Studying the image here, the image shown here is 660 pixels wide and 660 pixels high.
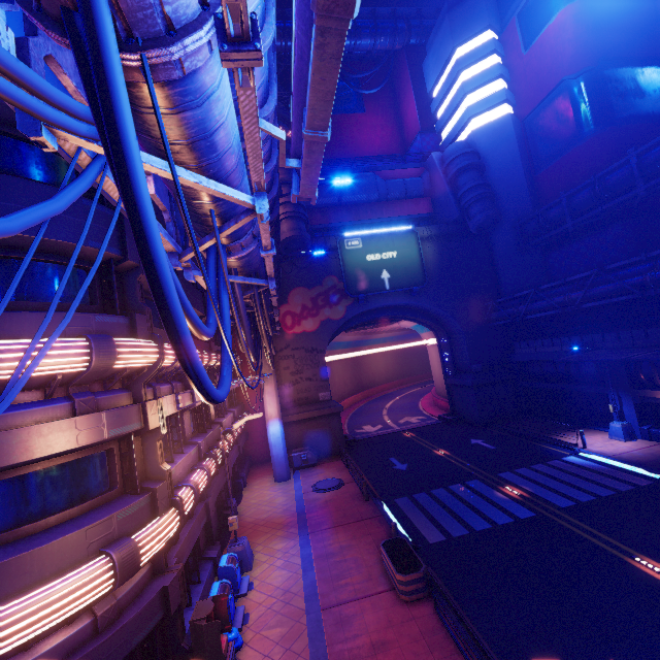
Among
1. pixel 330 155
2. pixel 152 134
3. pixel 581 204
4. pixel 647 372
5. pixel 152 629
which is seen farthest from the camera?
pixel 330 155

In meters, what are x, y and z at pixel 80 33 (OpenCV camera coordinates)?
(-1.88, -2.24, 2.49)

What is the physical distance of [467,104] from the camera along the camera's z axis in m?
32.9

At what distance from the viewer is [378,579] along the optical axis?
38.7ft

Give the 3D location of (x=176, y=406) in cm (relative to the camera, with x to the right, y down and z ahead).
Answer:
(-558, 280, 1202)

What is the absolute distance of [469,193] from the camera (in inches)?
1129

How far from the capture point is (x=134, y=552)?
733cm

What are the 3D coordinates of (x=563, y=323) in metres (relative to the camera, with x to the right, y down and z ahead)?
(17.33, -0.50, 24.48)

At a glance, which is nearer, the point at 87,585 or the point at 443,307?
the point at 87,585

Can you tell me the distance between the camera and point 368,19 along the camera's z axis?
1532 inches

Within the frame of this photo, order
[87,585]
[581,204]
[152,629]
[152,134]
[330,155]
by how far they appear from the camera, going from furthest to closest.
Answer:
[330,155] → [581,204] → [152,629] → [87,585] → [152,134]

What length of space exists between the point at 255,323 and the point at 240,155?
375 inches

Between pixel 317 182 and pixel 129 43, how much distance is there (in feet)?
8.22

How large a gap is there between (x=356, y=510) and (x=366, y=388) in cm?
4394

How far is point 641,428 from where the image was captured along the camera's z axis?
19953 millimetres

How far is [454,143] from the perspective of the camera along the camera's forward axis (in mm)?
30203

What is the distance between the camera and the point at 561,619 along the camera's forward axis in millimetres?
9211

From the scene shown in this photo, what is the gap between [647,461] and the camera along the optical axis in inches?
676

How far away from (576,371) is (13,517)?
2981cm

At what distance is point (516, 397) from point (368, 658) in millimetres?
26898

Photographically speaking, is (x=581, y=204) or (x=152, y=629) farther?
(x=581, y=204)

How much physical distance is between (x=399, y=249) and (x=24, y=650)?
97.9ft

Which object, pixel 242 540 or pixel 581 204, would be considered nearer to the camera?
pixel 242 540
